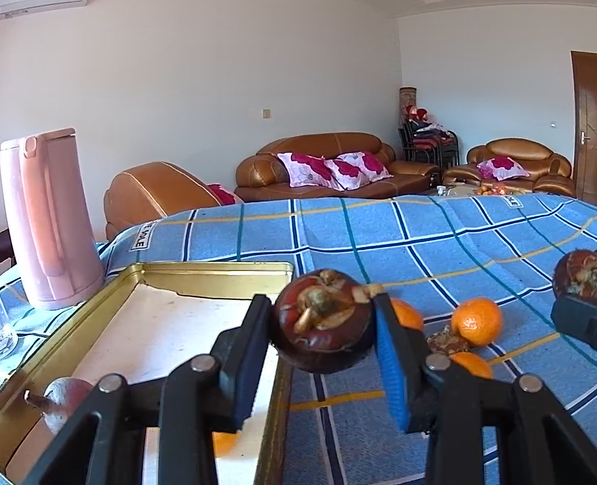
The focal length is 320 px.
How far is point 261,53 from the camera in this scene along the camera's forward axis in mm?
2649

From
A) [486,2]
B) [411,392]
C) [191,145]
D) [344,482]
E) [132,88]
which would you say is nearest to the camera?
[411,392]

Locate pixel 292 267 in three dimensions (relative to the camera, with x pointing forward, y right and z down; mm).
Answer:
(313, -7, 25)

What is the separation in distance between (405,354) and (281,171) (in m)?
2.591

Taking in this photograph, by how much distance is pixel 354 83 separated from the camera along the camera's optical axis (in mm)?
3522

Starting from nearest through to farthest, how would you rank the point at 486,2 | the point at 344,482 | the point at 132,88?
the point at 344,482 → the point at 132,88 → the point at 486,2

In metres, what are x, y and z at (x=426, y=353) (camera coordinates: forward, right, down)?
(0.083, 0.037, 0.033)

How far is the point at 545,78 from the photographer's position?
2665 millimetres

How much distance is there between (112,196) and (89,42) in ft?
4.316

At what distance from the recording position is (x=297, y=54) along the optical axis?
2907 millimetres

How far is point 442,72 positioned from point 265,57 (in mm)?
2629

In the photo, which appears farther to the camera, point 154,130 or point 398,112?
point 398,112

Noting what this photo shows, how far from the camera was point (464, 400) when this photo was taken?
0.061 m

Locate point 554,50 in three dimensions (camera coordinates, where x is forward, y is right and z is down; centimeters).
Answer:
(242.8, 319.8, -238.0)

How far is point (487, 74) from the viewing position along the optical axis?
3.223m

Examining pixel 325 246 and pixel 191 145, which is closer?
pixel 325 246

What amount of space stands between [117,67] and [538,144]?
172.88 inches

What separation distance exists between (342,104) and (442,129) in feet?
4.567

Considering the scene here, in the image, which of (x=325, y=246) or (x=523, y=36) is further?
(x=523, y=36)

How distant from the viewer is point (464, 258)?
38.7 cm

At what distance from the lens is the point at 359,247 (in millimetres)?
421

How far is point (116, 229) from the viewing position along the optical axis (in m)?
1.740

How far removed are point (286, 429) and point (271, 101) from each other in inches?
121.49
